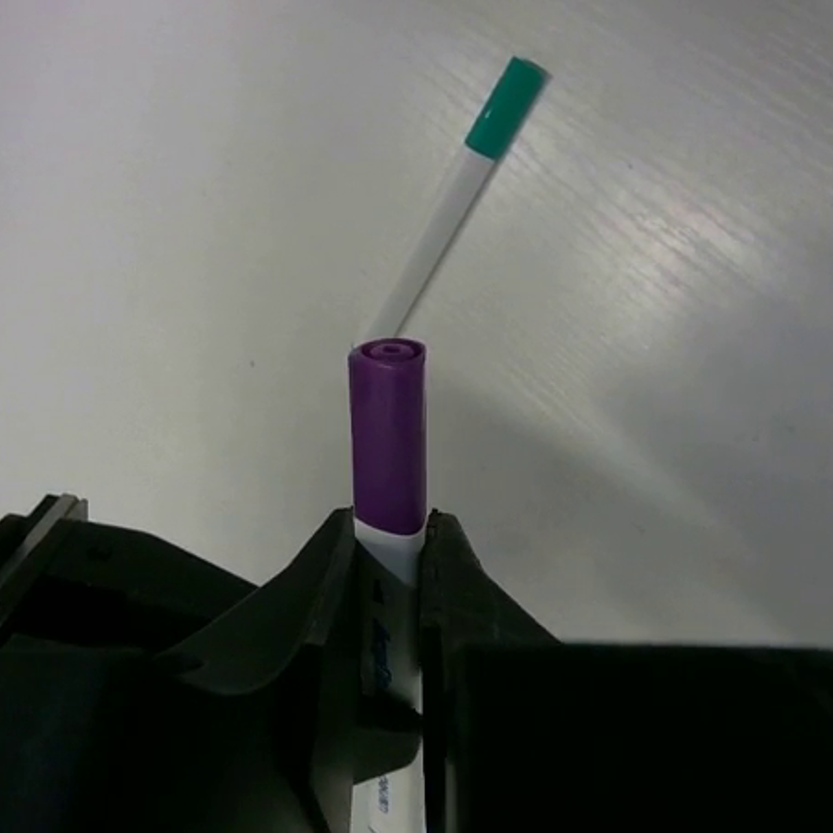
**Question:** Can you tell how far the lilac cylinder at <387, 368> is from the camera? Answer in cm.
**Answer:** 10.5 centimeters

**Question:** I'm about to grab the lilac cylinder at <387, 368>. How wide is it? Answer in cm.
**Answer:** 1.1 centimeters

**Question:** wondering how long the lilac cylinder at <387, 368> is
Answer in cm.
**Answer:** 3.2 centimeters

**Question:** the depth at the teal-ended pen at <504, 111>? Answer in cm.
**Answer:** 23.7 centimeters

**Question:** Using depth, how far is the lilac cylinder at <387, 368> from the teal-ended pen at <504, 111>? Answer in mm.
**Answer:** 168 millimeters

